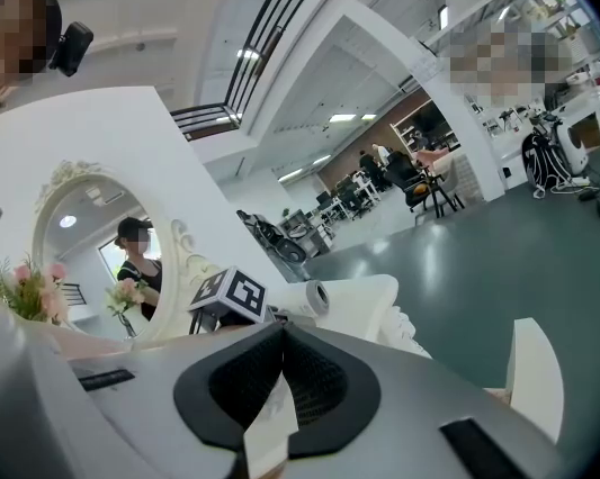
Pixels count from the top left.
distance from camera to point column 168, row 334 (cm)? 35.8 centimetres.
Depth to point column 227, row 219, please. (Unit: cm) 59.2 centimetres.
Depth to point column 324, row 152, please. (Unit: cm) 491.3 centimetres.
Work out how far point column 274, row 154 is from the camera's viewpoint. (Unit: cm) 360.4 centimetres.
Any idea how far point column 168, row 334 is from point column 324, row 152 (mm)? 5554 millimetres.
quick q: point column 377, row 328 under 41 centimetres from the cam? Yes.
